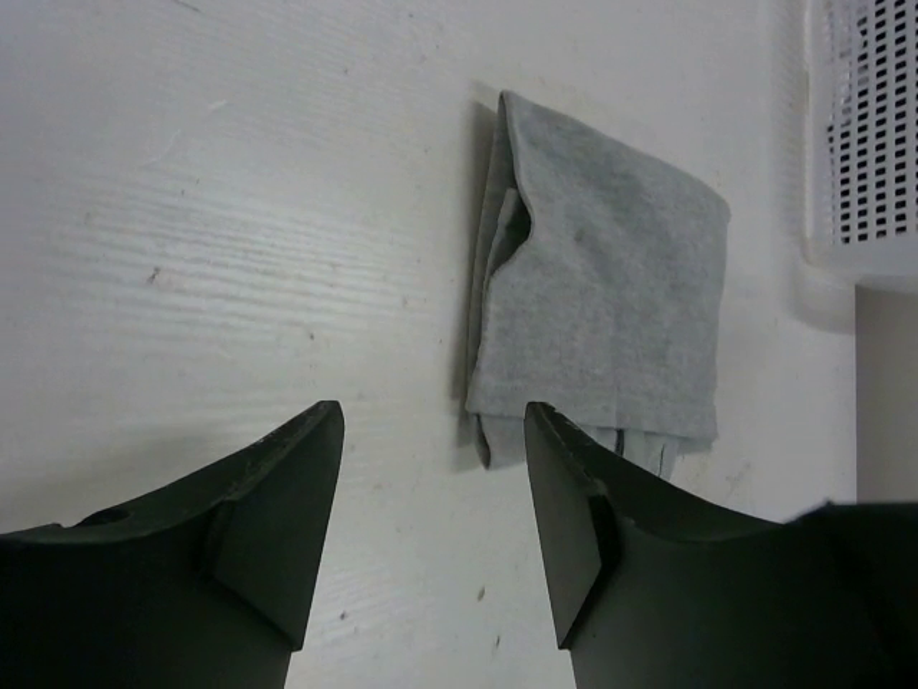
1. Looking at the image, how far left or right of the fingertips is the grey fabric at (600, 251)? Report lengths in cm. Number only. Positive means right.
8.4
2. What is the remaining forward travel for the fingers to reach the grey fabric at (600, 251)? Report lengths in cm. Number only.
14.2
